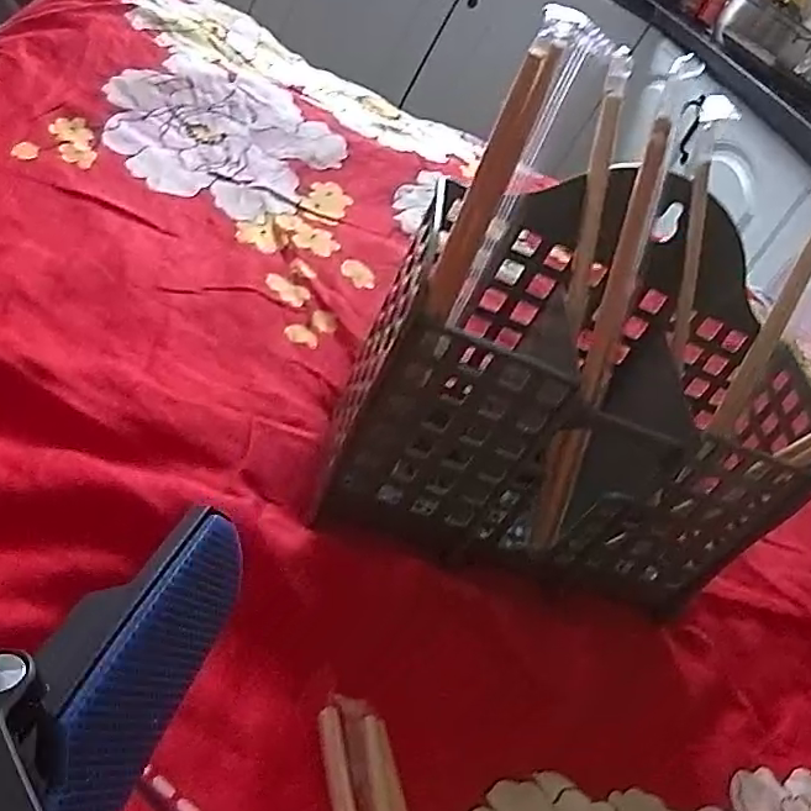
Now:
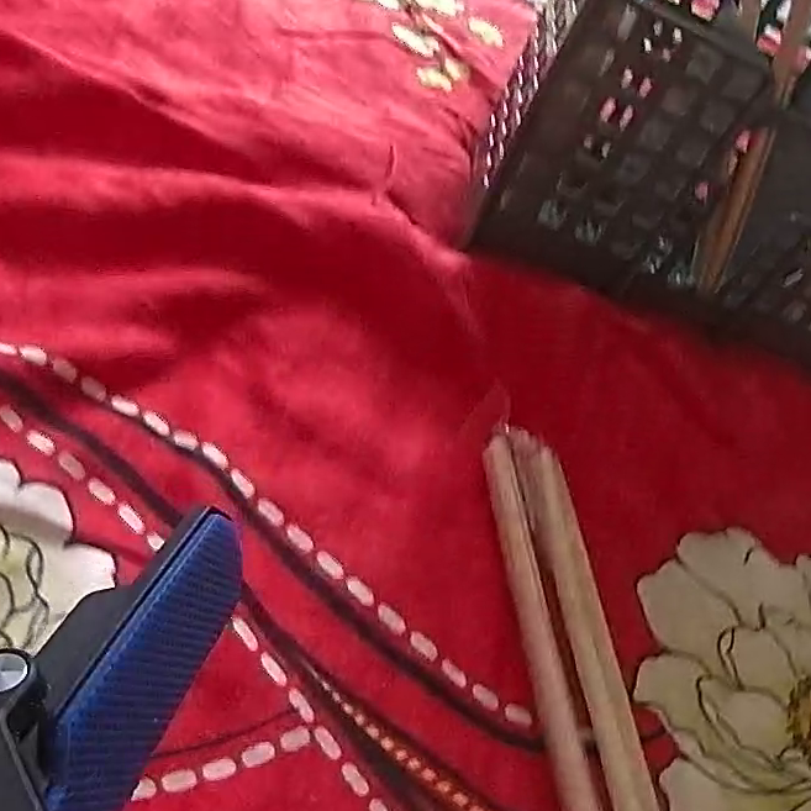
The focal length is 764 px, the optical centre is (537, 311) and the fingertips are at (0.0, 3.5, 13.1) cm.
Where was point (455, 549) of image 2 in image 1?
[291, 800]
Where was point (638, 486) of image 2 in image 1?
[458, 741]
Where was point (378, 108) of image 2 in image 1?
[244, 374]
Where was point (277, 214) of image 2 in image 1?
[141, 500]
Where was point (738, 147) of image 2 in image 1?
[554, 444]
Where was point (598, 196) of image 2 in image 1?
[428, 481]
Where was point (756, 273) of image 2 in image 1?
[583, 537]
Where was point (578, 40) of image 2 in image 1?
[398, 359]
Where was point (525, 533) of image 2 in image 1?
[348, 788]
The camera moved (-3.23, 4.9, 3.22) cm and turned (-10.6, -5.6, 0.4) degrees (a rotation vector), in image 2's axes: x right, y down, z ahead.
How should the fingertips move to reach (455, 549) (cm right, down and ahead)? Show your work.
Match in image 1: (291, 800)
Lens distortion: too large to triangulate
Estimated depth ~ 17.8 cm
Right of the camera ~ -2.0 cm
Down from the camera ~ 5.8 cm
From the fingertips = (right, down, depth) - fingertips = (-2.0, 5.8, 17.8) - (0.0, 3.5, 13.1) = (-2.0, 2.3, 4.7) cm
If I closed now, would that point be between the fingertips? no
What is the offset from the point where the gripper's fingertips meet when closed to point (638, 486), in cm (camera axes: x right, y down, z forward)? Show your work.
Match in image 1: (458, 741)
Lens distortion: too large to triangulate
Estimated depth ~ 21.5 cm
Right of the camera ~ 2.9 cm
Down from the camera ~ 5.1 cm
From the fingertips = (right, down, depth) - fingertips = (2.9, 5.1, 21.5) - (0.0, 3.5, 13.1) = (2.9, 1.6, 8.4) cm
If I closed now, would that point be between the fingertips? no
